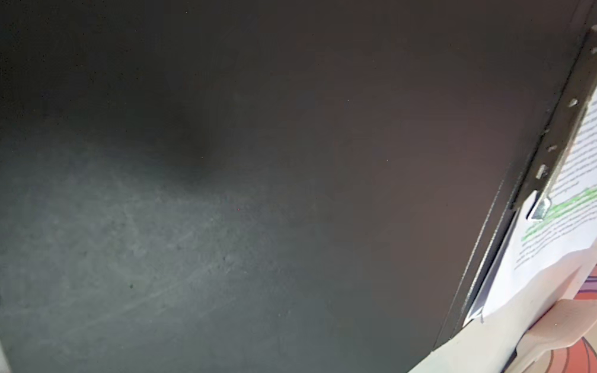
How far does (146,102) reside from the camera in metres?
0.072

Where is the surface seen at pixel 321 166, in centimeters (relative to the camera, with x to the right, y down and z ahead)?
(0.5, -0.5, 11.7)

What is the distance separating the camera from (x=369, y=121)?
0.402 feet

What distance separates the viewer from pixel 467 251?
247 millimetres

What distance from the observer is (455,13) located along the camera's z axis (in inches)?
5.03

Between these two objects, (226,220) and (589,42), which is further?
(589,42)

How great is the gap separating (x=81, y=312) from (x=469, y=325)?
1.124ft

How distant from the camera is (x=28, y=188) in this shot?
0.063 m

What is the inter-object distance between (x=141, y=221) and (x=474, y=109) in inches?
5.22

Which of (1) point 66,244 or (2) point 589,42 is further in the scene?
(2) point 589,42

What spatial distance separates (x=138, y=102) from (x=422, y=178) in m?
0.119

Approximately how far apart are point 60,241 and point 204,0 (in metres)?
0.051

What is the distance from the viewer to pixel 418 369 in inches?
12.28

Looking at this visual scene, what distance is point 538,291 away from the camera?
500 mm

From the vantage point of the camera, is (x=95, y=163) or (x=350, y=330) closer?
(x=95, y=163)

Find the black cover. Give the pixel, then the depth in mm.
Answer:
[206,91], 80 mm

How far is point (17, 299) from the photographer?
70mm

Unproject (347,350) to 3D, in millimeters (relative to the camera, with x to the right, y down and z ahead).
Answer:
(21, 72, 193)
